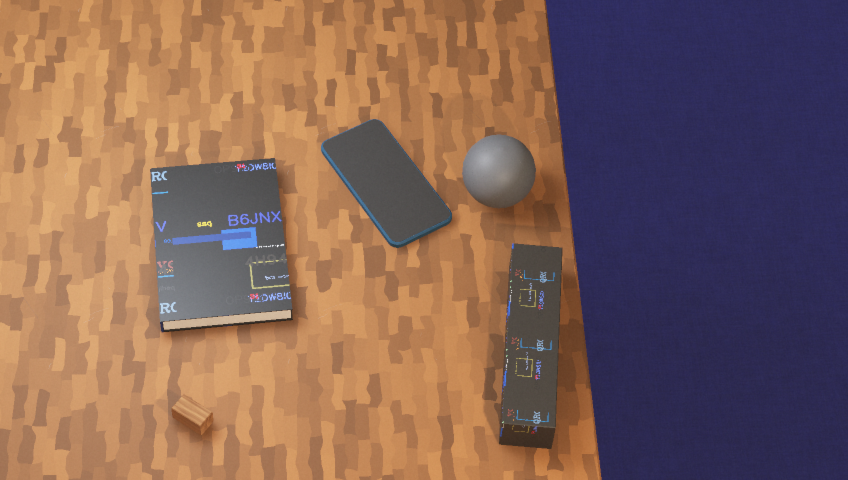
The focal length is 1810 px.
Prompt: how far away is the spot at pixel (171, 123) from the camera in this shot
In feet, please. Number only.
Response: 5.9

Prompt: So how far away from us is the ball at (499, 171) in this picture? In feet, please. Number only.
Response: 5.5

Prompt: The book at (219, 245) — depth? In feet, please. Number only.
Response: 5.5

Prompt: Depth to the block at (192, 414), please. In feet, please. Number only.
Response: 5.2

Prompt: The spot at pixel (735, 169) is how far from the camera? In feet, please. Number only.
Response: 8.9

